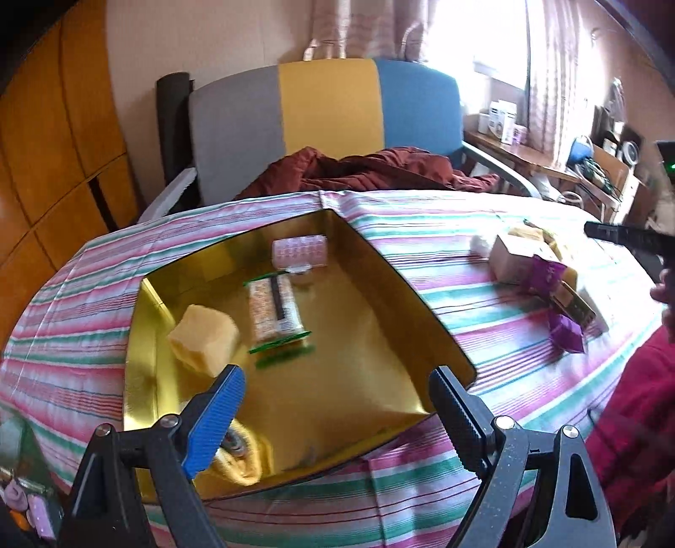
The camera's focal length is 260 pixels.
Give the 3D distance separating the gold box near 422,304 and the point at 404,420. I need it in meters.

Just about 0.100 meters.

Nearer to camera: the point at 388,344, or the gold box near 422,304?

The gold box near 422,304 is closer to the camera.

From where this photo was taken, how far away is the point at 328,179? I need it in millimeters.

About 566 millimeters.

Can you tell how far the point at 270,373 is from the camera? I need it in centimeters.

It's 23.2 centimeters away.

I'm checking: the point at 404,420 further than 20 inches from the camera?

no

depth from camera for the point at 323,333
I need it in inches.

Its depth is about 10.2 inches.

